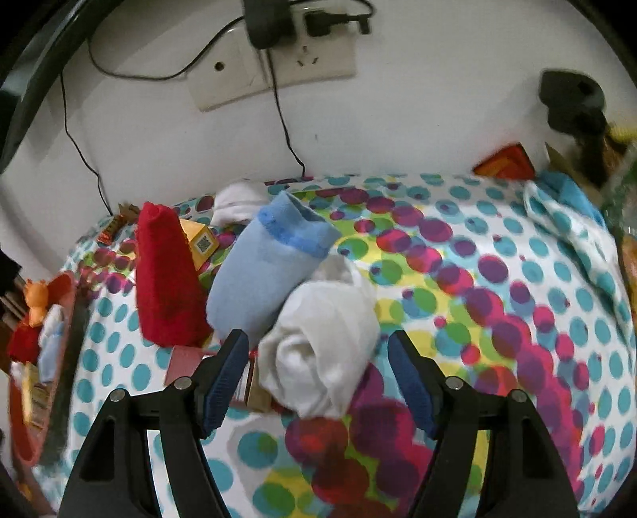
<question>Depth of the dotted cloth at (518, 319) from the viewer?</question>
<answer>About 12.5 cm.</answer>
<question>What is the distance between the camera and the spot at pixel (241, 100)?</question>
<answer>About 20.4 cm.</answer>
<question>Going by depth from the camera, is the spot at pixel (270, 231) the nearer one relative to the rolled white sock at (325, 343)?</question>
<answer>No.</answer>
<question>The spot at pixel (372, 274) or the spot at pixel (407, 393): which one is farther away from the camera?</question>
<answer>The spot at pixel (372, 274).</answer>
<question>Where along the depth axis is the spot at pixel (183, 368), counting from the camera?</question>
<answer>About 12.1 cm.</answer>
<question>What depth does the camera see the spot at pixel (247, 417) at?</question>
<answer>About 12.5 cm.</answer>
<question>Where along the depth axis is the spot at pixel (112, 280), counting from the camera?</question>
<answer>About 22.7 cm.</answer>
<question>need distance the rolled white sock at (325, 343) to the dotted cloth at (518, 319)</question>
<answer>About 13.9 cm.</answer>
